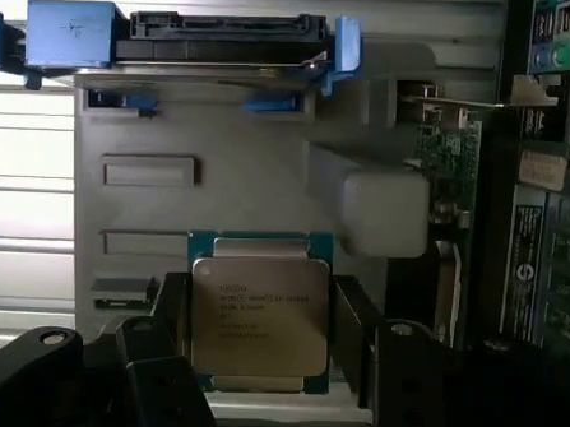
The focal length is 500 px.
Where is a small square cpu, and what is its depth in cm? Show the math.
Position in the image: (259, 303)
Opposite edges: (258, 390), (261, 234)
Apparent size = √((261 − 258)² + (390 − 234)²) = 156 px
Physical size ≈ 4.2 cm
Distance from the camera = focal length × physical size ÷ apparent size = 500 × 4.2 ÷ 156 = 13.5 cm
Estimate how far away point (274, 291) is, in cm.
13.4
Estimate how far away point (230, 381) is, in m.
0.14
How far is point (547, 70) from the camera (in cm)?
26.7
